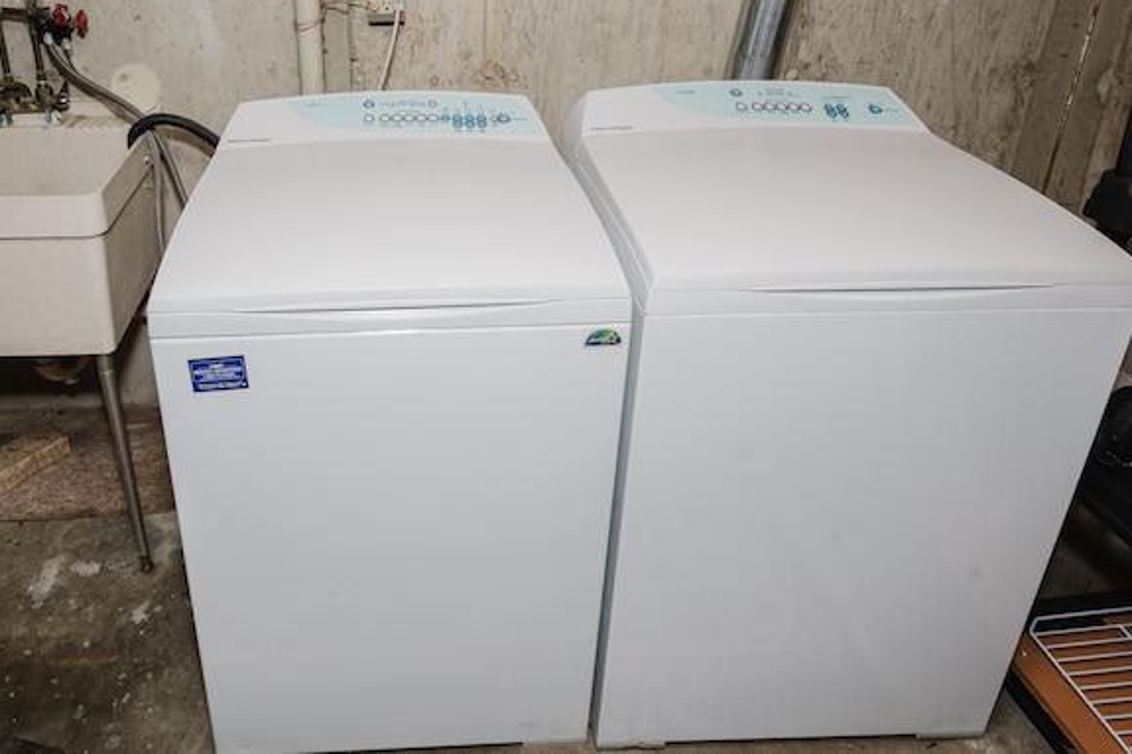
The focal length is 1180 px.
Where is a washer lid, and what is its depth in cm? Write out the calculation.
Pixel: (386, 229)
Edges: (178, 229), (603, 233)
Size in the image = sqrt((603 - 178)^2 + (233 - 229)^2) = 425 px
Actual size ≈ 62.2 cm
Distance = focal length * actual size / size in the image = 1180 * 62.2 / 425 = 172.7 cm
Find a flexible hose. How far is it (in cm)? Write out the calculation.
Pixel: (119, 105)
Edges: (44, 38), (186, 203)
Size in the image = sqrt((186 - 44)^2 + (203 - 38)^2) = 218 px
Actual size ≈ 43.9 cm
Distance = focal length * actual size / size in the image = 1180 * 43.9 / 218 = 237.6 cm
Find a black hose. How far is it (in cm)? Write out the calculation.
Pixel: (170, 123)
Edges: (130, 126), (217, 136)
Size in the image = sqrt((217 - 130)^2 + (136 - 126)^2) = 88 px
Actual size ≈ 17.1 cm
Distance = focal length * actual size / size in the image = 1180 * 17.1 / 88 = 229.3 cm
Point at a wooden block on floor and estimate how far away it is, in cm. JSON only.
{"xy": [18, 461], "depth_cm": 256.1}
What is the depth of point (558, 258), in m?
1.682
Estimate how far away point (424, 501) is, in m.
1.747
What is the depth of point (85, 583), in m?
2.314
